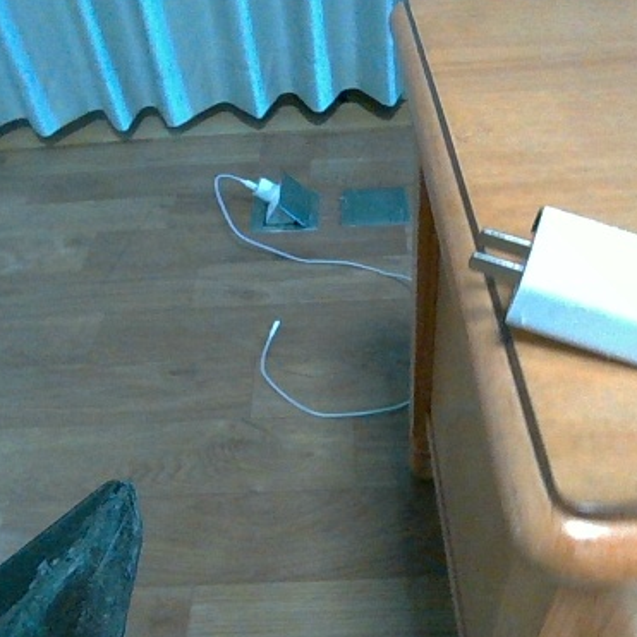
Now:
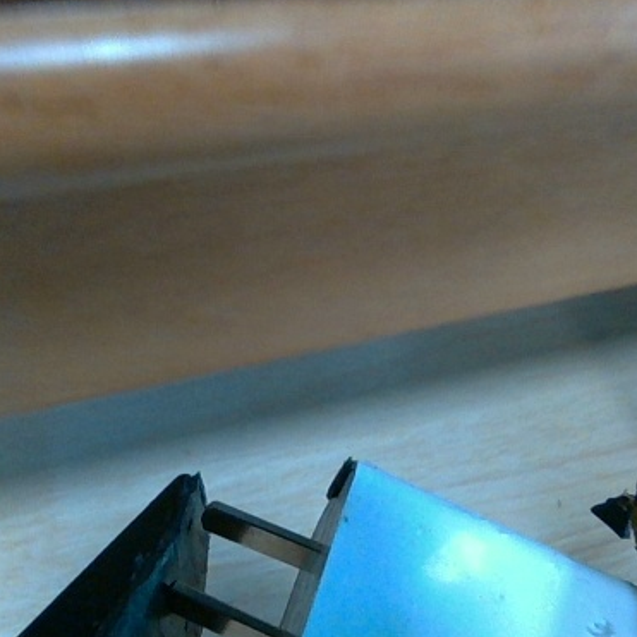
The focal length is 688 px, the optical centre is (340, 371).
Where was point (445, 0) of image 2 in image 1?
out of view
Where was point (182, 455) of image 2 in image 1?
out of view
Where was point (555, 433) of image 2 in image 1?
out of view
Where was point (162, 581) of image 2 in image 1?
on the gripper
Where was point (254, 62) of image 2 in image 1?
out of view
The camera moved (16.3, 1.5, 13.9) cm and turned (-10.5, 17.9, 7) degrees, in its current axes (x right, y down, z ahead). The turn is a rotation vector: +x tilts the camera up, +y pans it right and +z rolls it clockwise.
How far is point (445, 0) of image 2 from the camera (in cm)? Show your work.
Match in image 1: out of view, so can't triangulate
Depth ~ 8.8 cm
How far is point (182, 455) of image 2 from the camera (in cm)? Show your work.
Match in image 1: out of view, so can't triangulate
Depth ~ 26.5 cm
